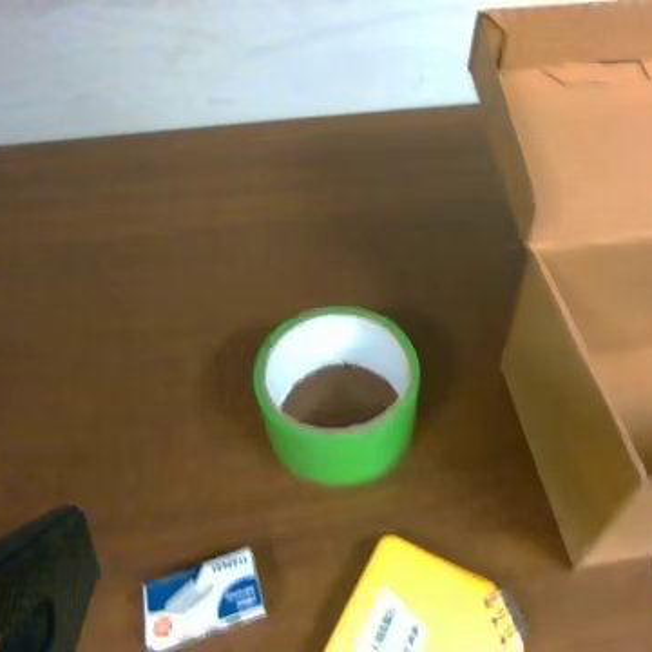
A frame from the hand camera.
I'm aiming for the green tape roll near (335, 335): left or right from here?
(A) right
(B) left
(B) left
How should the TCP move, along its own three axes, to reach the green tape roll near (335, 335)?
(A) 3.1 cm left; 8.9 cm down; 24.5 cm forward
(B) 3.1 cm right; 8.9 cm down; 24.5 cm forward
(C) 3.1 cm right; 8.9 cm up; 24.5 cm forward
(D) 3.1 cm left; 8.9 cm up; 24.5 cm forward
(A) 3.1 cm left; 8.9 cm down; 24.5 cm forward
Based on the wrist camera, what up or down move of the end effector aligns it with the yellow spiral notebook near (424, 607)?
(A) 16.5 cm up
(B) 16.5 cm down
(B) 16.5 cm down
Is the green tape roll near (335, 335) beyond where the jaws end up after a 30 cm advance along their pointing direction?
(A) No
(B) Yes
(A) No
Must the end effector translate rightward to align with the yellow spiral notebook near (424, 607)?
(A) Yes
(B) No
(A) Yes
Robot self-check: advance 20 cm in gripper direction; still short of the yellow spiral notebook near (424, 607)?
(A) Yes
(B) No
(B) No
